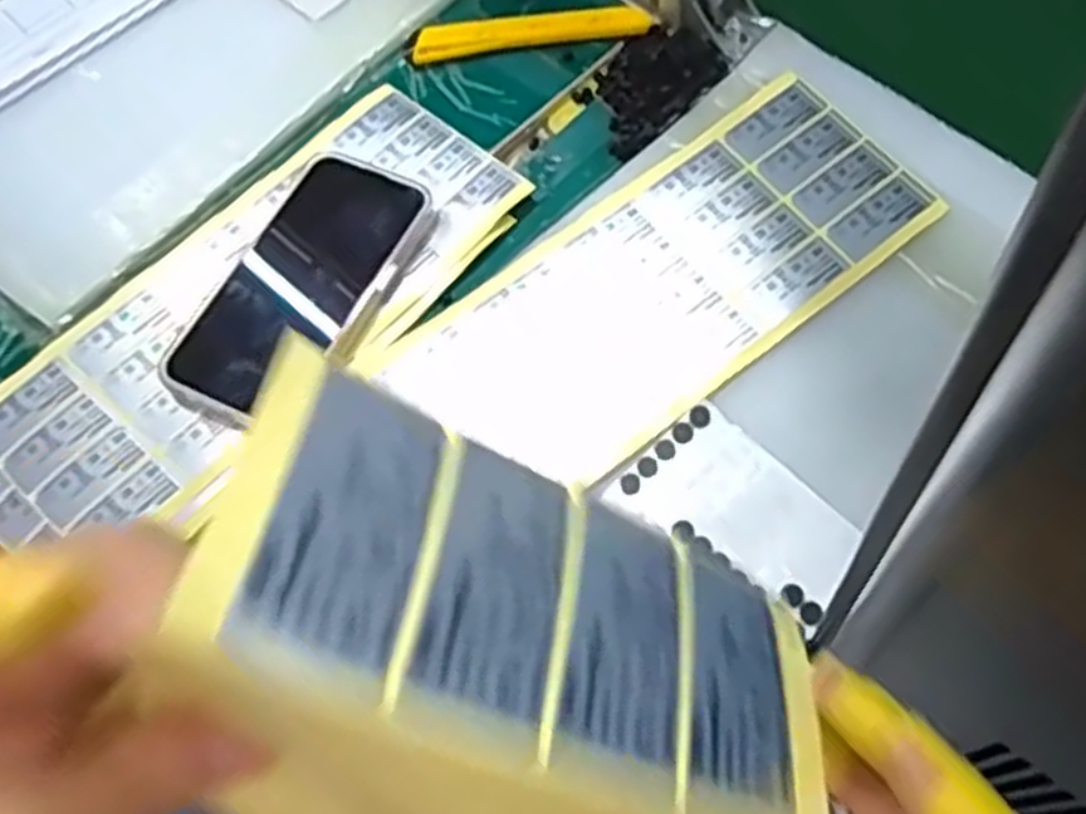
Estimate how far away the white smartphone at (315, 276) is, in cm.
50.5
